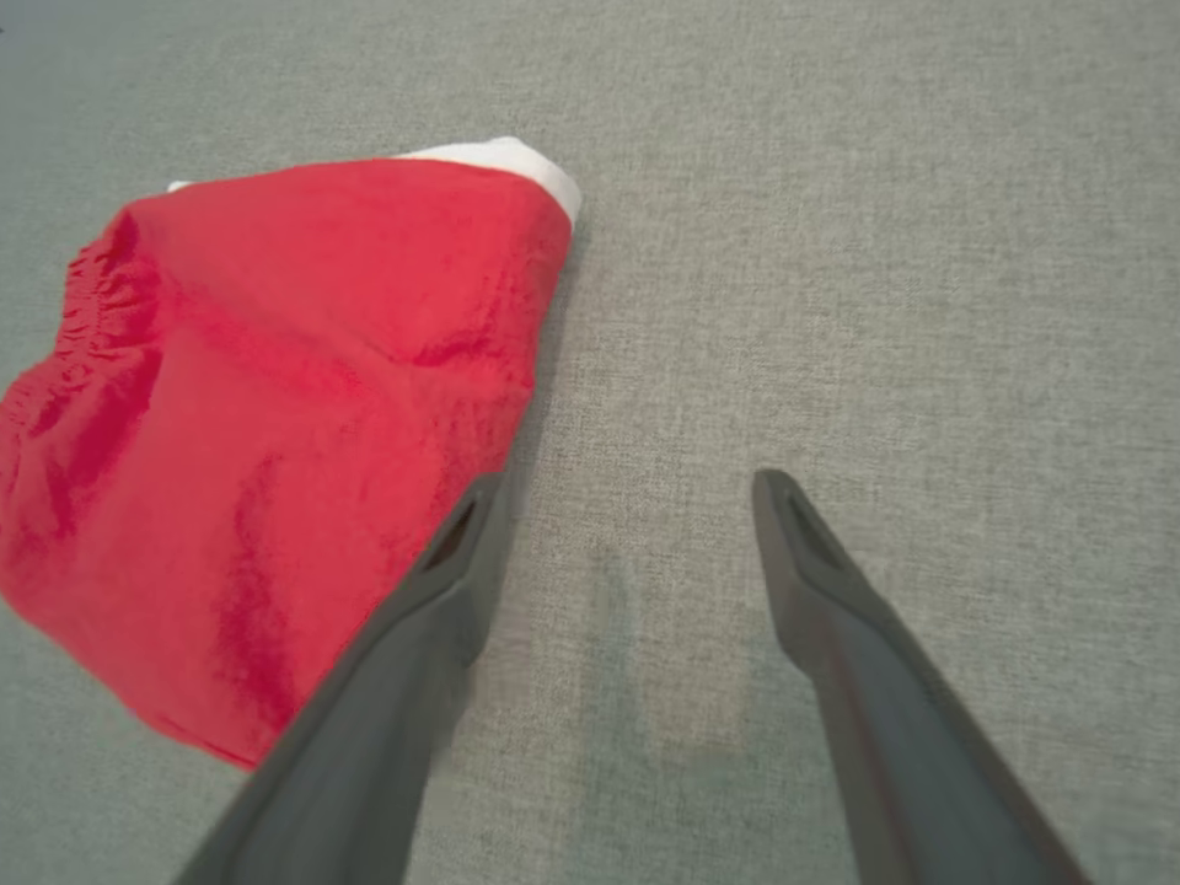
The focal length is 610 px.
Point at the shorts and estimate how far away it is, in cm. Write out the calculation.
Location: (275, 405)
Edges: (58, 642), (468, 144)
Span in pixels = √((468 - 58)² + (642 - 144)²) = 645 px
Real span ≈ 17.3 cm
Distance = focal length · real span / span in pixels = 610 · 17.3 / 645 = 16.4 cm
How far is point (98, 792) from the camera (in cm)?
19.8
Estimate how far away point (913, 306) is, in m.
0.16
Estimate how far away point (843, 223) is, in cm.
17.6
